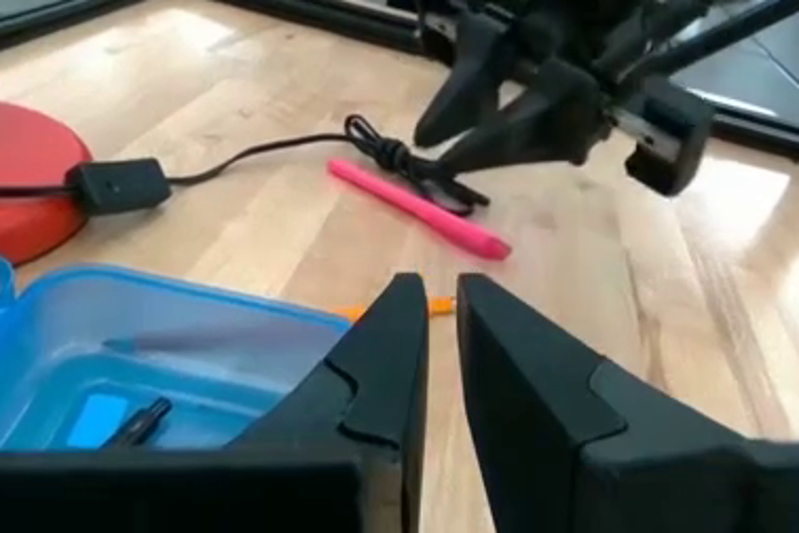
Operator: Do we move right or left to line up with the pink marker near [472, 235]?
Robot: right
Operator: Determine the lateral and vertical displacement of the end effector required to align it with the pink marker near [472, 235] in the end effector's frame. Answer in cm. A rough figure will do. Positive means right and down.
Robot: [5, 12]
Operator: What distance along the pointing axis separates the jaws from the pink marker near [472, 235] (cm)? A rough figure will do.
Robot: 29
